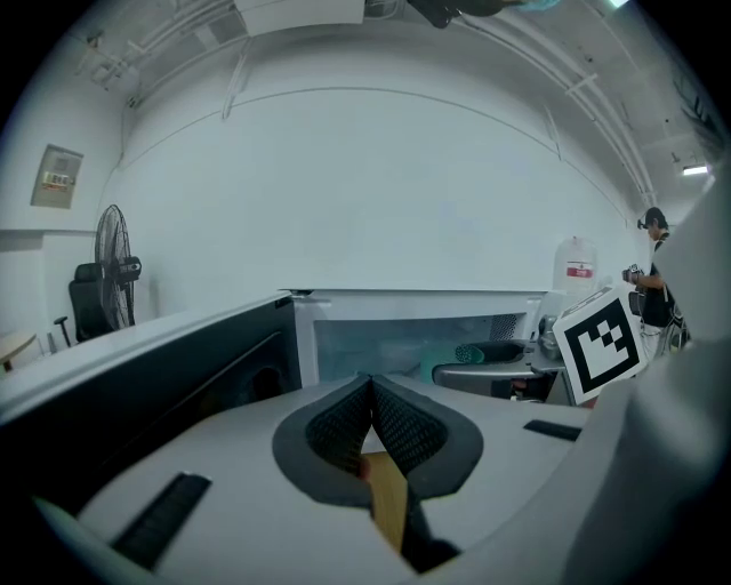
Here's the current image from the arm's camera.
In this picture, how far from the camera is the spot at (307, 337)? Round it.
It's roughly 6 inches from the lens.

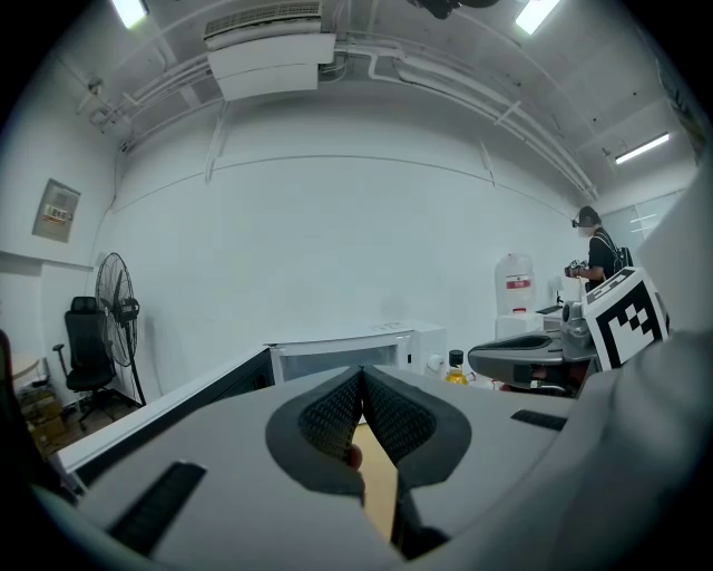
In this picture, how far from the camera is the spot at (399, 139)? Round it.
It's roughly 46 inches from the lens.

